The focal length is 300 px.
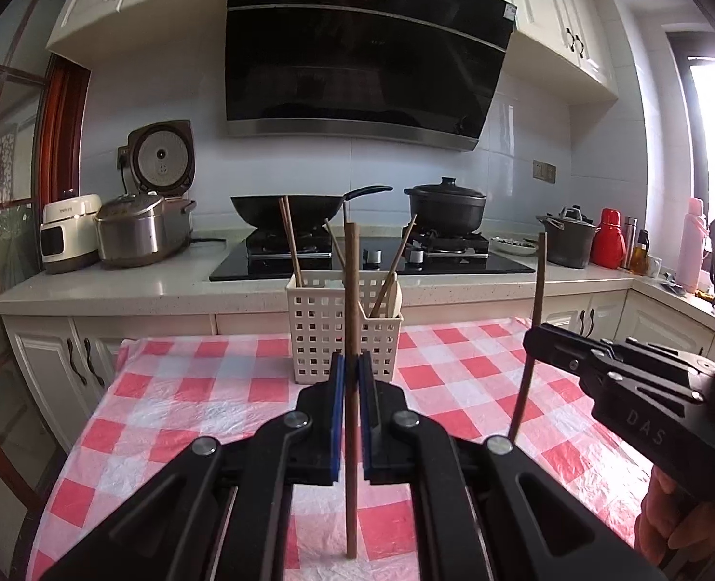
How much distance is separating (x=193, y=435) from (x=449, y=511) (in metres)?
0.346

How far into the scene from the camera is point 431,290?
1.849ft

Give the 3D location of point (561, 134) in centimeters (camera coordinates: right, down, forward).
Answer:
(109.4, -82.7, 114.5)

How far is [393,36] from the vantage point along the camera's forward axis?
65.3 cm

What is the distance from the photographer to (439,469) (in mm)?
62

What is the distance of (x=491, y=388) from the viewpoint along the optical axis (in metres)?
0.404

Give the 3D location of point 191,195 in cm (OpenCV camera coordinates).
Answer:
(-61.0, -34.7, 93.4)

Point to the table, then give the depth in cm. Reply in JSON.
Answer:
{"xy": [180, 406], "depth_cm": 33.1}

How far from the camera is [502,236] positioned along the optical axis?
1.215m

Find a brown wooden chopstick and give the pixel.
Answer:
(352,309)

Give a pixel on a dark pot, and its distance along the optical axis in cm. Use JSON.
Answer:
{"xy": [570, 242], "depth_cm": 79.0}

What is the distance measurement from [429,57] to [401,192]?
53.4 cm

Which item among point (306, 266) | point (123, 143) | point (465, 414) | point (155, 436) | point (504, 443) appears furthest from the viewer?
point (123, 143)

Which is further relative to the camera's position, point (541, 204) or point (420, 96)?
point (541, 204)

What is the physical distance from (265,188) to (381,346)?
0.822 m

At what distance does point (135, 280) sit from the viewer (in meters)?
0.532

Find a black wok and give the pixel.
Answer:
(295, 208)

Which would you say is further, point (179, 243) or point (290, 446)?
point (179, 243)

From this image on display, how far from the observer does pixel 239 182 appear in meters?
0.960

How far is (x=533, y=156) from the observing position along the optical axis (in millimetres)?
1161

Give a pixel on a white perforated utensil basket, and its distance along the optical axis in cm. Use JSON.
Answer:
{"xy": [324, 329], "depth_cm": 38.2}

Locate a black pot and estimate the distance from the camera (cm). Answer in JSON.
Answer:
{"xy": [445, 208], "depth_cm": 76.0}

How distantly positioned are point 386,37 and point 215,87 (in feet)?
2.059
